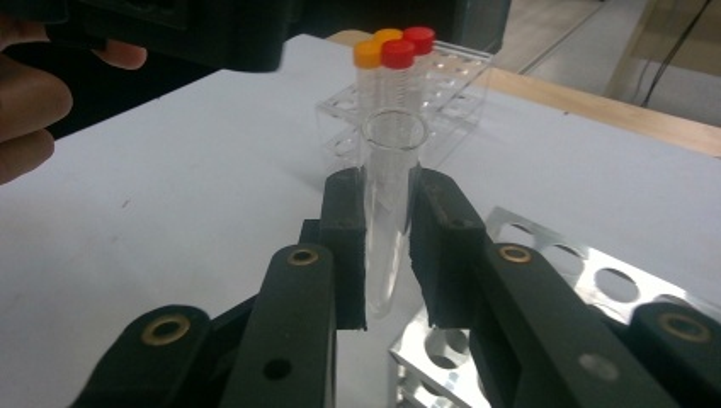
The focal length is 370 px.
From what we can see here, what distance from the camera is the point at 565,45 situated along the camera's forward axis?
7.229 ft

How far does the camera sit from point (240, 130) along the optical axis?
1.283ft

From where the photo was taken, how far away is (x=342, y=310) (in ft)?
0.268

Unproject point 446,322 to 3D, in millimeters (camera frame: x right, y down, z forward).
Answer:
(20, 27, 84)

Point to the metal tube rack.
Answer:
(587,305)

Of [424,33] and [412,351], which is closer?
[412,351]

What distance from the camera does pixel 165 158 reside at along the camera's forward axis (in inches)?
14.14

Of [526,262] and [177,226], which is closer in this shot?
[526,262]

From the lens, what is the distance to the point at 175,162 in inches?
14.01

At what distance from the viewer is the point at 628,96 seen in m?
1.344

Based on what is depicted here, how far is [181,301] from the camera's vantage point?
0.811 ft

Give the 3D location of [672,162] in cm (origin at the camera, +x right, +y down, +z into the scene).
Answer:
(28.4, -3.7, 33.3)

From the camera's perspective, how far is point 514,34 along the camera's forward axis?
2.328m

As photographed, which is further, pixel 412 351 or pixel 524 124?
pixel 524 124

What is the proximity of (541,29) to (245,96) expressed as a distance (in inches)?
100.13

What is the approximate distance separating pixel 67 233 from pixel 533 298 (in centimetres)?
35.1

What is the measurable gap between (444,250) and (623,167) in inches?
13.24

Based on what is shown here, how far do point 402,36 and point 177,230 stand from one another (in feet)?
0.730
